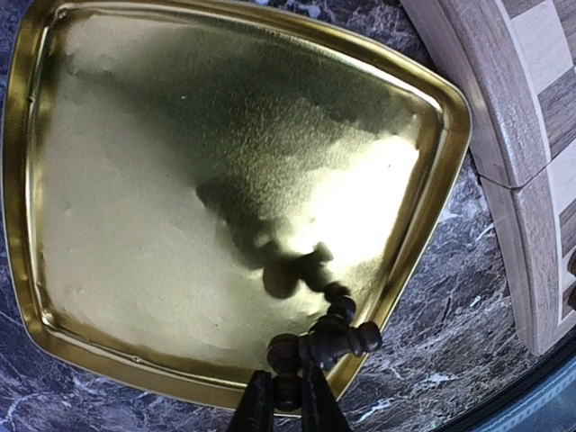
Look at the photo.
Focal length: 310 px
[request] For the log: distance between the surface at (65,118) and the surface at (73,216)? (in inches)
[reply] 1.6
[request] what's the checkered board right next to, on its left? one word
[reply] Tray
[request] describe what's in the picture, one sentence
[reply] A dark gripper is at a cluster of dark brown turned pieces by the edge of a shiny gold tray on a dark marbled surface, with part of a checkered wooden board at the right.
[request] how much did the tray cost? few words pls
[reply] Can't tell from the photo.
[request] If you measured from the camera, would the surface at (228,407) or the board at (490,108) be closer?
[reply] board at (490,108)
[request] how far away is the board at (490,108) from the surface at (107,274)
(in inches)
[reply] 6.5
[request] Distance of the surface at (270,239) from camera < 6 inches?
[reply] Yep.
